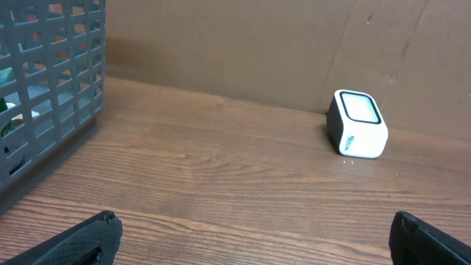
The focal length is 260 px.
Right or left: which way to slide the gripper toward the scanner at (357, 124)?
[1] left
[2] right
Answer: [2]
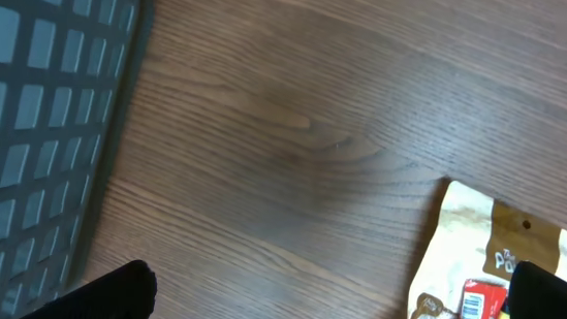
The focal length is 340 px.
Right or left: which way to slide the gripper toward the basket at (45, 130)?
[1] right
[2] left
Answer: [2]
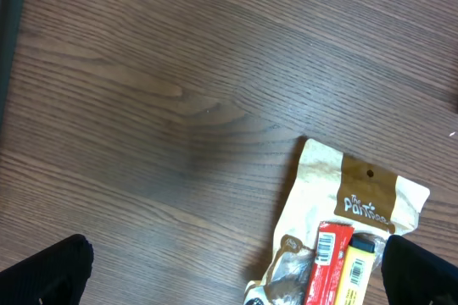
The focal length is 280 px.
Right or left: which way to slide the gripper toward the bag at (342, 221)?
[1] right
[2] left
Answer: [1]
